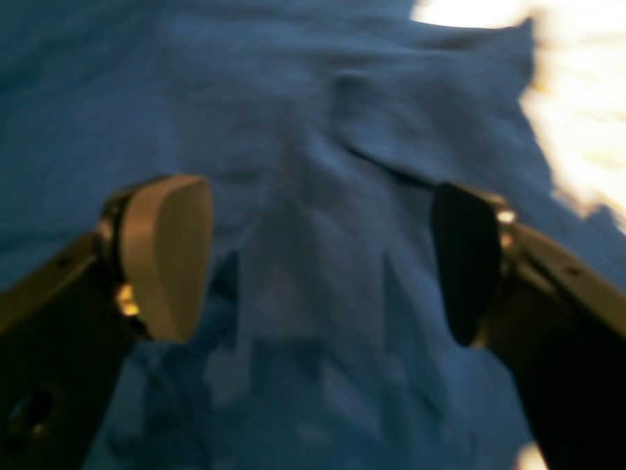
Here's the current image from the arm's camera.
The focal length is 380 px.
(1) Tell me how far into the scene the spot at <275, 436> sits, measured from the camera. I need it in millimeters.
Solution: 195 millimeters
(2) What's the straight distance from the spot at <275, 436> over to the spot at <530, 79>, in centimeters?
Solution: 25 centimeters
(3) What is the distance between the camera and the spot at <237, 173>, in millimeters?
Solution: 214 millimeters
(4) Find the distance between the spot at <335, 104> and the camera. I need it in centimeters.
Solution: 22 centimeters
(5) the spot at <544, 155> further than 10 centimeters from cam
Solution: Yes
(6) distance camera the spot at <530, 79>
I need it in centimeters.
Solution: 23 centimeters
